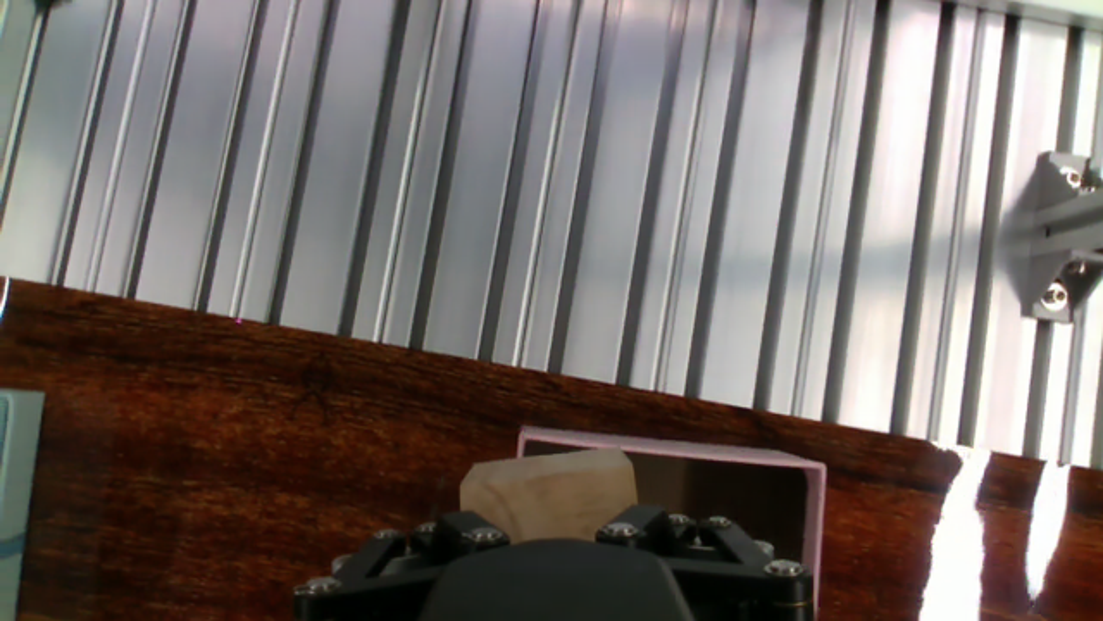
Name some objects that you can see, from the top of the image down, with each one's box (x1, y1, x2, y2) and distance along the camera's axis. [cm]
1. grey metal bracket: [1022, 152, 1103, 323], 44.4 cm
2. light blue box: [0, 390, 43, 621], 40.3 cm
3. pink box: [517, 428, 826, 602], 43.4 cm

